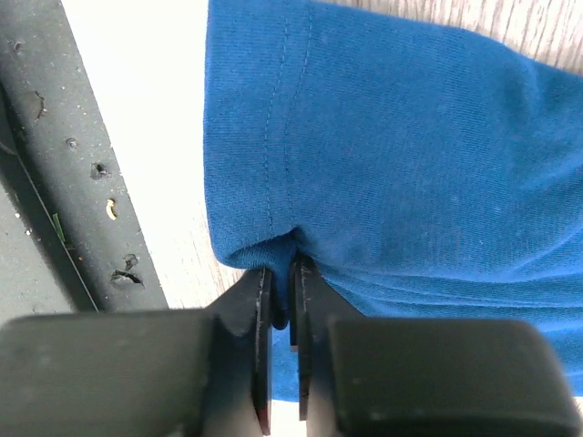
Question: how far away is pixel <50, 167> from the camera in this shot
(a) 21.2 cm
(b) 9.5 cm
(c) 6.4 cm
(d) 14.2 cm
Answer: (d)

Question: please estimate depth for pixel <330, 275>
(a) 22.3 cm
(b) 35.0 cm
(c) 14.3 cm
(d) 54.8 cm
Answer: (c)

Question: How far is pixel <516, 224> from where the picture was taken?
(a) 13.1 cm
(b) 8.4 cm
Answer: (a)

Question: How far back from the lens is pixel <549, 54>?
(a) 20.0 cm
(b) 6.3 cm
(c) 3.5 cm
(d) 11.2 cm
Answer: (d)

